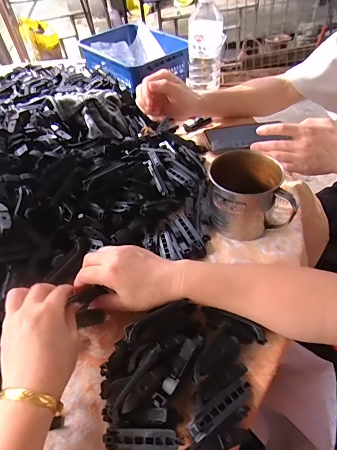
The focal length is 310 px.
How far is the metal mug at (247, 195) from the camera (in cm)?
43.3
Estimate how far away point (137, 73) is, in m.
0.69
